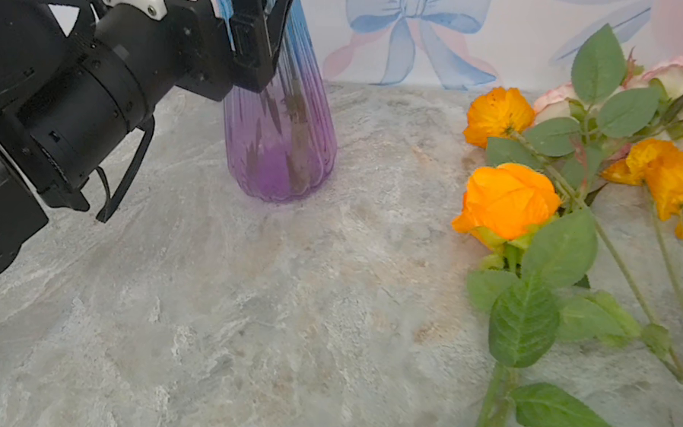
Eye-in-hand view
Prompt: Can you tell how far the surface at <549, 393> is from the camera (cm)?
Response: About 32.7 centimetres from the camera.

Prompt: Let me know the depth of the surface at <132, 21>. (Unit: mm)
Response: The depth is 282 millimetres.

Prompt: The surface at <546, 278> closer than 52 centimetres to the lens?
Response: yes

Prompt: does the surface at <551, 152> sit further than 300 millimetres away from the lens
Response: yes

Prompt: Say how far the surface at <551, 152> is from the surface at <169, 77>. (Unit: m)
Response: 0.323 metres

